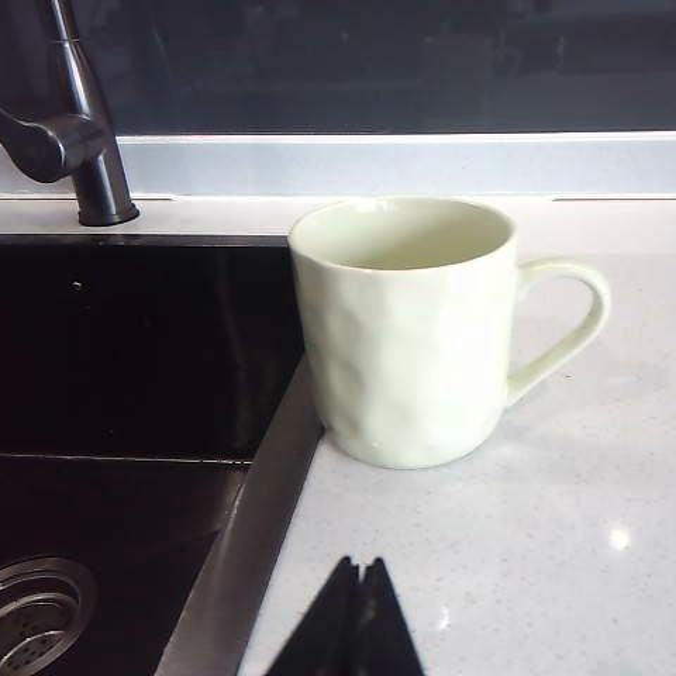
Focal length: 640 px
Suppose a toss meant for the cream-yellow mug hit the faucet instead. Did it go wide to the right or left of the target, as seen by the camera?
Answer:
Left.
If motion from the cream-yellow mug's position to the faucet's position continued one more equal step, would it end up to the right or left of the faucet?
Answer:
Left.
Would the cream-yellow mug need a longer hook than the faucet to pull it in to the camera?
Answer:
No.
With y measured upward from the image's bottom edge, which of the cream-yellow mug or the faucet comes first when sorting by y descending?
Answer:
The faucet.
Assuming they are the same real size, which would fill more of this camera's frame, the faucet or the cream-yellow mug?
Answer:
The cream-yellow mug.
